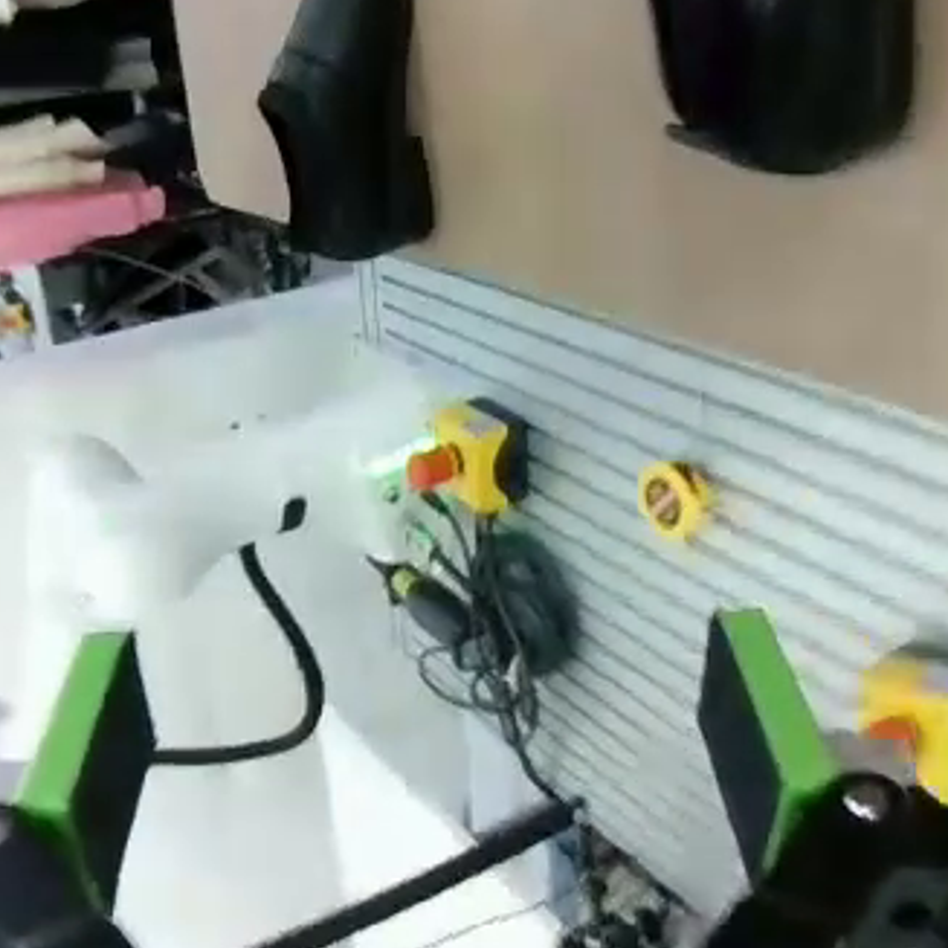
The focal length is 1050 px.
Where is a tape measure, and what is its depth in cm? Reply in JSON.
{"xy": [674, 494], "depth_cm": 75.9}
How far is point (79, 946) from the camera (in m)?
0.08
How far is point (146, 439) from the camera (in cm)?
209.5
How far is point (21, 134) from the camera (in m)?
1.84
